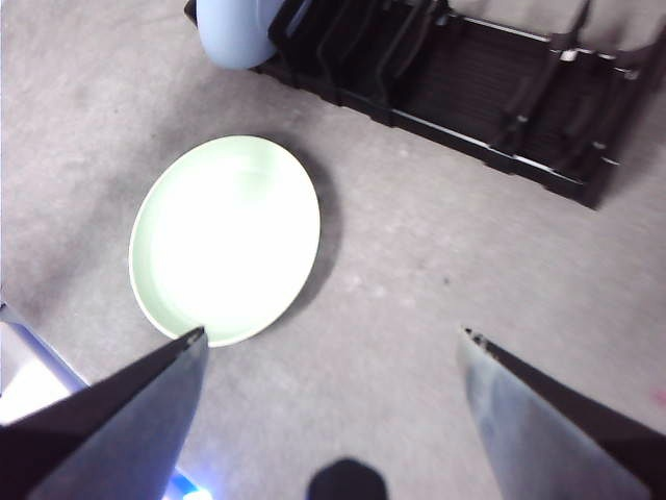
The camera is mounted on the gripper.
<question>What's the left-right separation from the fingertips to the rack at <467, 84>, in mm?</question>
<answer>right: 110</answer>
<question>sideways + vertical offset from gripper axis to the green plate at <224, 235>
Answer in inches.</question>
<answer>left: 4.5, down: 3.3</answer>
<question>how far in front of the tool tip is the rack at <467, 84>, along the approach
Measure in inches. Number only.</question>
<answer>12.4</answer>
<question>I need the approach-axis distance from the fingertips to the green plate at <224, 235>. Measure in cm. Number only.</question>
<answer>31.8</answer>
